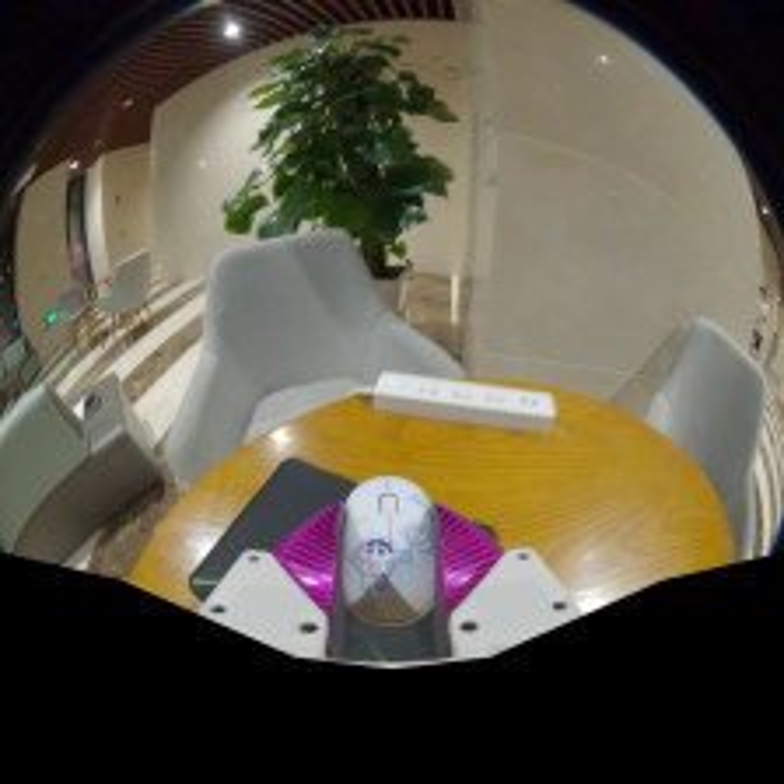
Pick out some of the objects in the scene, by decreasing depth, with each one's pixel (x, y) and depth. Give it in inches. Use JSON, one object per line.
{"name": "white chair", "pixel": [292, 323], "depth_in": 35.2}
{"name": "white power strip", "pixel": [397, 393], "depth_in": 15.2}
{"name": "black mouse pad", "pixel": [295, 491], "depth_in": 11.8}

